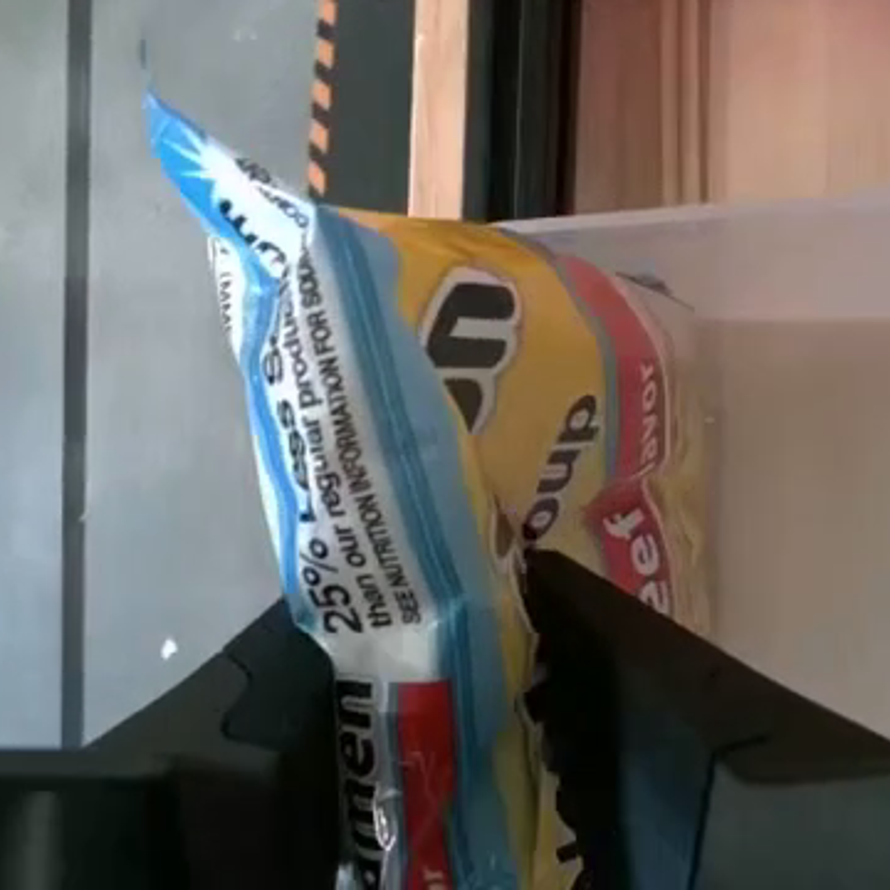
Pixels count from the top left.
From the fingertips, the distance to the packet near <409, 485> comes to 4.2 cm.
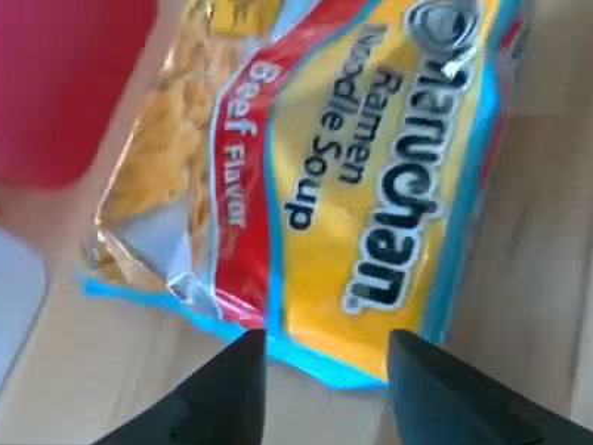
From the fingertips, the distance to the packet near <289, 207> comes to 4.0 cm.
